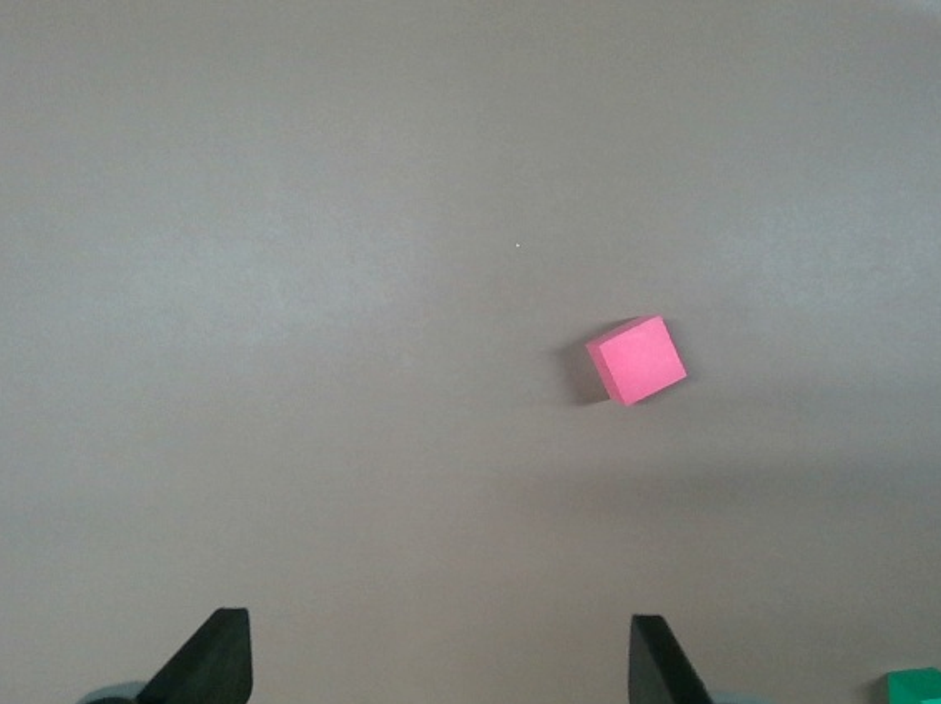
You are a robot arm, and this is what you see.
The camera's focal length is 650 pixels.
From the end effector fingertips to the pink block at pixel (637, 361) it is 429 mm.
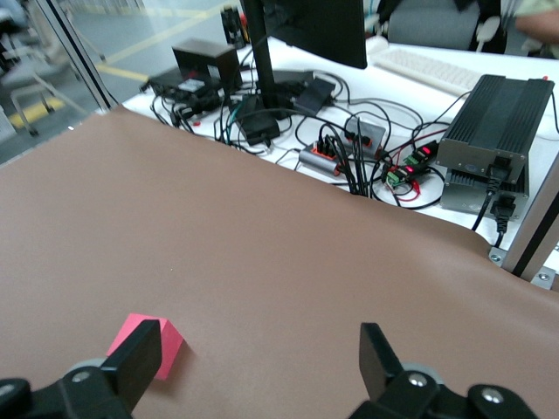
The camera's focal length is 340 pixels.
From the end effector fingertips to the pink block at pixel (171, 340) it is 334 mm.
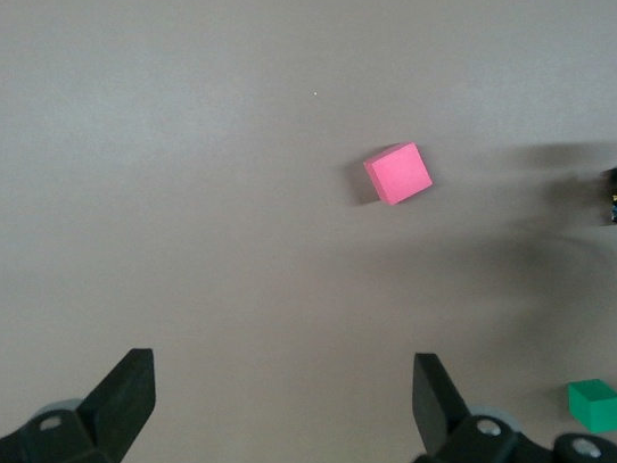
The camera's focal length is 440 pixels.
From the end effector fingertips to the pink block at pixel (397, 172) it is 416 mm.
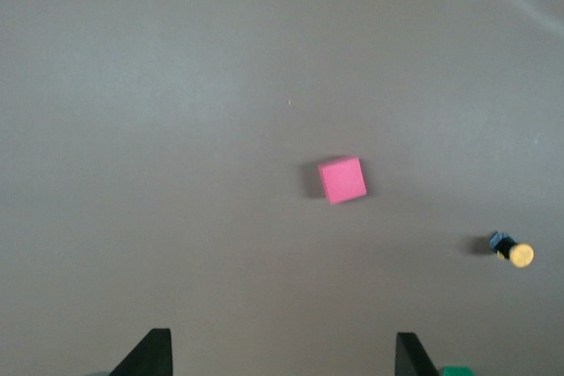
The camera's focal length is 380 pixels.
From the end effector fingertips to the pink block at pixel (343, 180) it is 446 mm.
